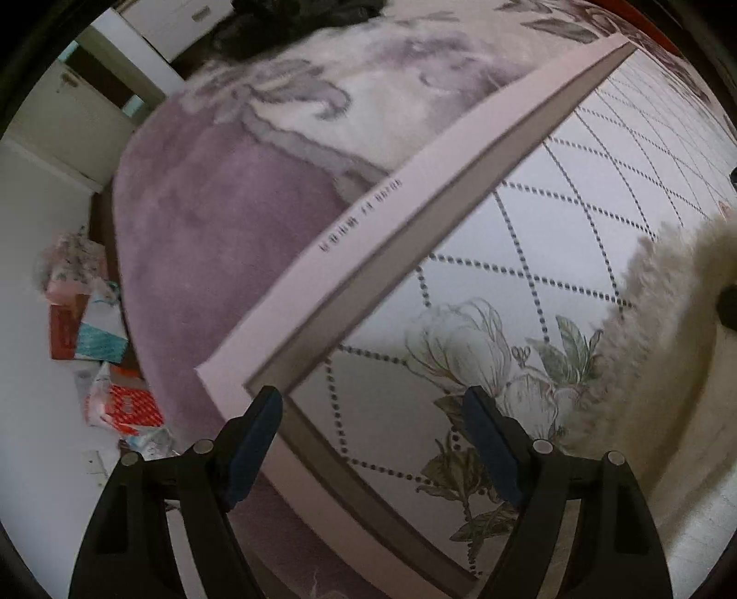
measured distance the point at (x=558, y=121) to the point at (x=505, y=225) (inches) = 4.7
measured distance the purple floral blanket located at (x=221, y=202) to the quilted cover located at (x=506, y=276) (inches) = 8.4
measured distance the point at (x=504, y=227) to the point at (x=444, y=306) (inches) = 2.3
